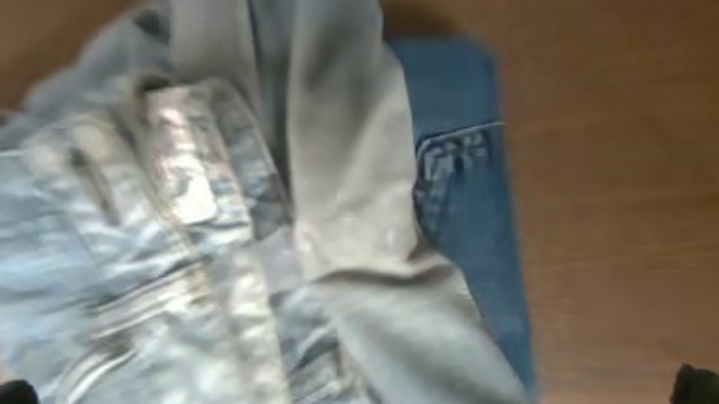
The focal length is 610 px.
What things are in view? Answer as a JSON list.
["light blue denim garment", "dark blue denim item", "brown wooden surface", "black gripper tips"]
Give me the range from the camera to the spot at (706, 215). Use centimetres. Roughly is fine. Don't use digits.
thirty-one centimetres
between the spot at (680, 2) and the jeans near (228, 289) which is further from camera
the spot at (680, 2)
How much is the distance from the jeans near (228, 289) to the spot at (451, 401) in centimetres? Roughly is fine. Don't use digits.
nine centimetres
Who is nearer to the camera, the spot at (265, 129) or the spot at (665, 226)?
the spot at (265, 129)
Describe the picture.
A blurry view from above shows a crumpled light blue denim garment with a pale grey inside, lying partly over a darker blue denim item on a brown wooden surface.
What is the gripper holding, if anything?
Nothing; it looks open.
